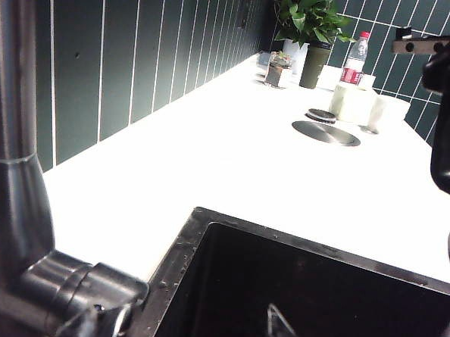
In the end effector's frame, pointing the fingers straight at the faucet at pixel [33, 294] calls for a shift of 7.5 cm left and 4.5 cm down.
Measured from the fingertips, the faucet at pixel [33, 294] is 10.1 cm away.
